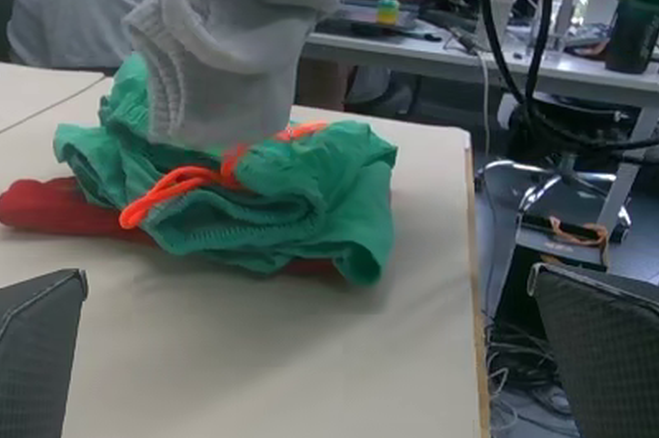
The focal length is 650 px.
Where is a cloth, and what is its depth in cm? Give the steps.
Pixel: (228, 20)
Edge pixels: (143, 2), (295, 69)
Apparent size = √((295 − 143)² + (69 − 2)²) = 166 px
Physical size ≈ 7.2 cm
Distance from the camera = focal length × physical size / apparent size = 650 × 7.2 / 166 = 28.2 cm
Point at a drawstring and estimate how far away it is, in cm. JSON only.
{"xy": [183, 178], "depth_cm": 35.4}
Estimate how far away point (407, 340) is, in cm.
32.4
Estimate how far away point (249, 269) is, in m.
0.373
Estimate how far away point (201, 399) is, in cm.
27.1
